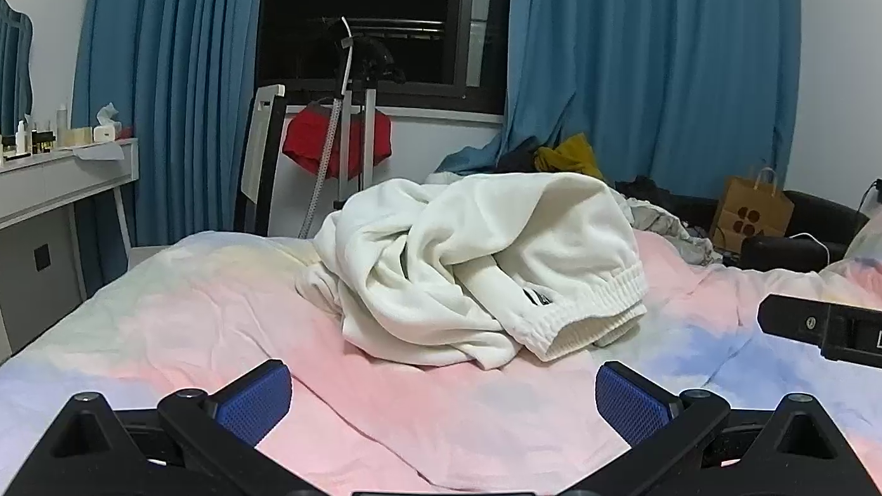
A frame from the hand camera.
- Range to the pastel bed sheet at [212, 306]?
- 0.554 m
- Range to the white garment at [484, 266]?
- 0.558 m
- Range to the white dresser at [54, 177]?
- 1.153 m
